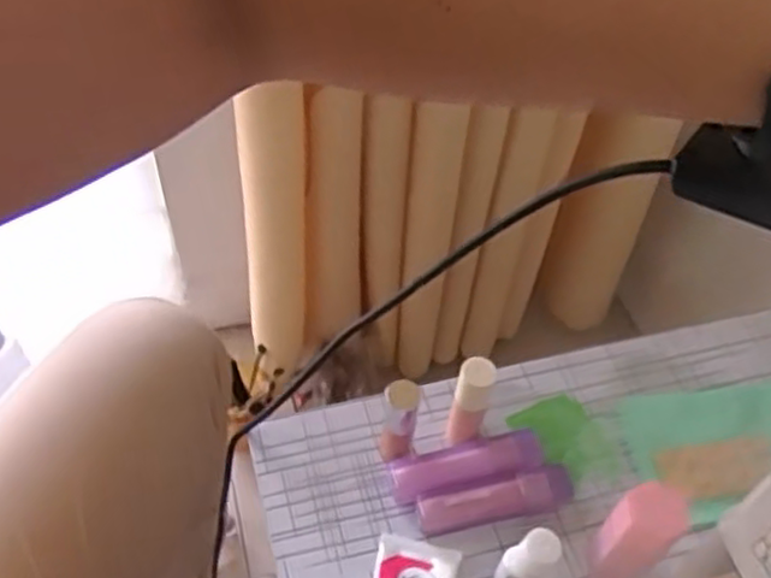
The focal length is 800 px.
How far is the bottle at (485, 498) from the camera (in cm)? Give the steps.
Edge pixels: (418, 523), (572, 483)
Physical span ≈ 9.1 cm
Span in the image = √((572 - 418)² + (523 - 483)²) = 159 px
Depth = focal length · physical span / span in the image = 800 · 9.1 / 159 = 45.8 cm
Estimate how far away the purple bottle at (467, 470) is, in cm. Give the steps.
Edge pixels: (392, 486), (540, 443)
Physical span ≈ 9.1 cm
Span in the image = √((540 - 392)² + (486 - 443)²) = 154 px
Depth = focal length · physical span / span in the image = 800 · 9.1 / 154 = 47.3 cm
